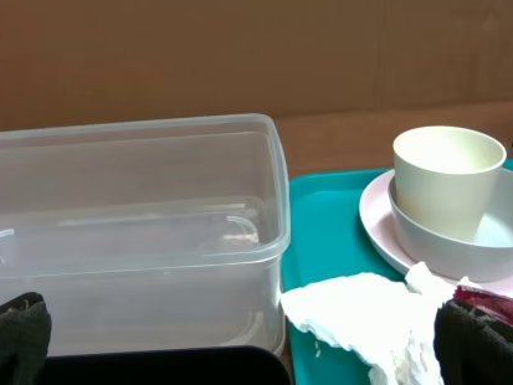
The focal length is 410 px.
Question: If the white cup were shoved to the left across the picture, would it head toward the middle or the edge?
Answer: the middle

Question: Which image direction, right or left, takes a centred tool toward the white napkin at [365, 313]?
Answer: right

